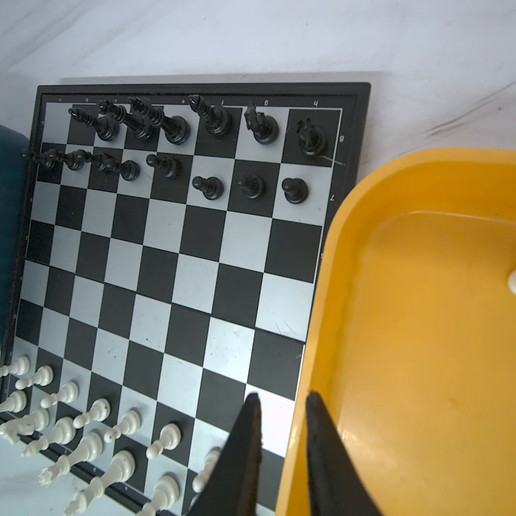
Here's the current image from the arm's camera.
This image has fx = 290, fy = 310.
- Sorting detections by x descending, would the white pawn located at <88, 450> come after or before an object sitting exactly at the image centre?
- After.
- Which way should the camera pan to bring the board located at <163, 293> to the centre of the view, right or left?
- Left.
